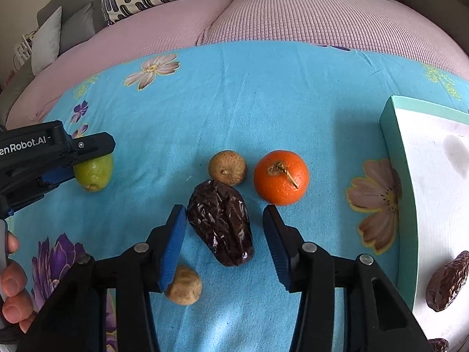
> Any idea how far the green fruit at 94,173 is from the large wrinkled date at 217,211?
[a] 4 in
[b] 3 in
a
> Okay, the green fruit at 94,173 versus the orange fruit at 280,173: which one's closer to the camera?
[a] the green fruit
[b] the orange fruit
b
> I'm wondering whether the orange fruit at 280,173 is less wide than 0.7 in.
[a] No
[b] Yes
a
> what depth is the large wrinkled date at 217,211 at
[a] 4 in
[b] 8 in
a
